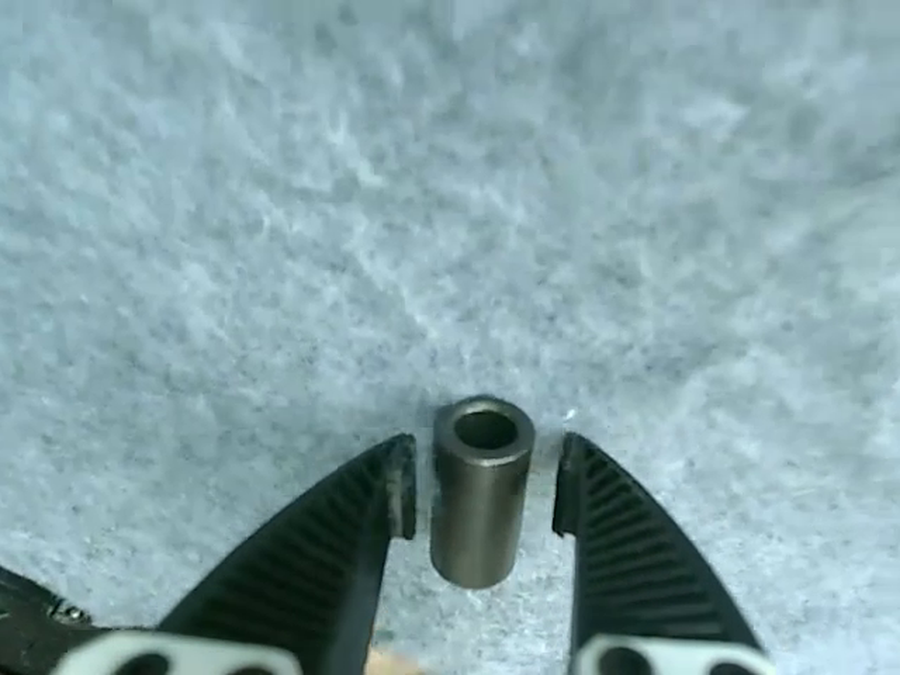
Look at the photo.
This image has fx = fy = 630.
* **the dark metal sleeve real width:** 1.6 cm.
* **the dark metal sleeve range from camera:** 11.3 cm.
